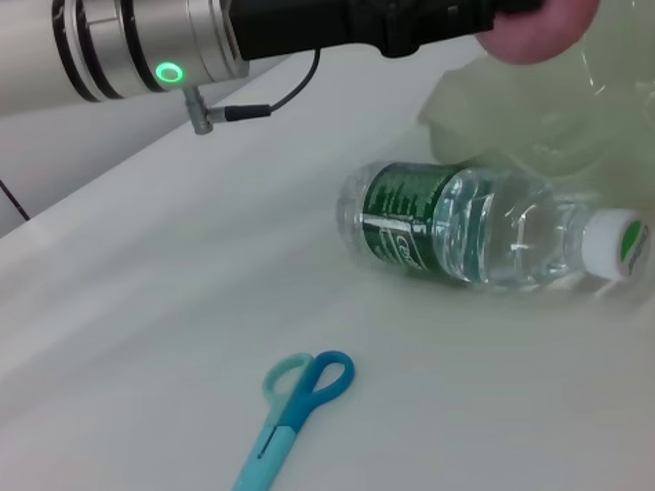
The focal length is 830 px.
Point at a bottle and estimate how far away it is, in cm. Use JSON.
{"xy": [492, 224], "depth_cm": 40.6}
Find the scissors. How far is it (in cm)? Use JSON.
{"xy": [279, 444], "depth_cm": 40.2}
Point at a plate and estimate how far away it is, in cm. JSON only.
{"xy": [603, 113], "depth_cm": 53.8}
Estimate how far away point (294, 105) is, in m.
0.796
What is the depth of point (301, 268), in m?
0.544
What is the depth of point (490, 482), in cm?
34.1
